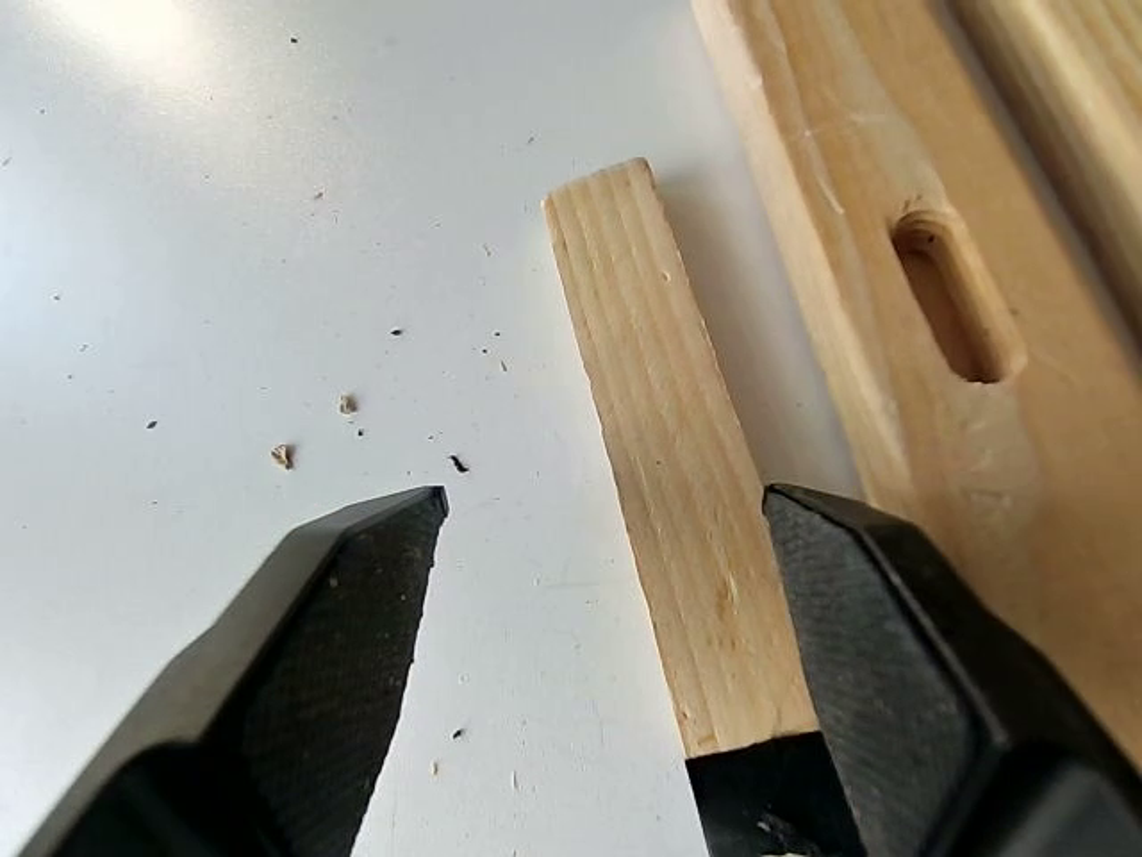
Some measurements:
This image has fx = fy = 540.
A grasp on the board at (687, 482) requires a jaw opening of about 2.6 cm.
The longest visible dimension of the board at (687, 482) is 12.3 cm.
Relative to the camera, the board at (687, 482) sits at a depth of 10.7 cm.
